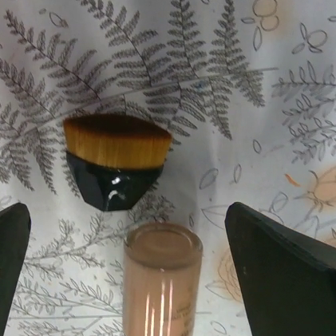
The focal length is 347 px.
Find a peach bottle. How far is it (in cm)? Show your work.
Position in the image: (161, 284)
Endpoints: (124, 287), (197, 289)
Span in the image = sqrt((197 - 124)**2 + (289 - 287)**2) = 73 px
Actual span ~ 3.3 cm
Depth = focal length * actual span / span in the image = 347 * 3.3 / 73 = 15.7 cm
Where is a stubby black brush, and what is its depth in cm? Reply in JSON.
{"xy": [115, 160], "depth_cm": 14.2}
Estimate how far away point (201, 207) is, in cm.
17.0
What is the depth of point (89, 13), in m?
0.148
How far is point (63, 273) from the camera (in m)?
0.200
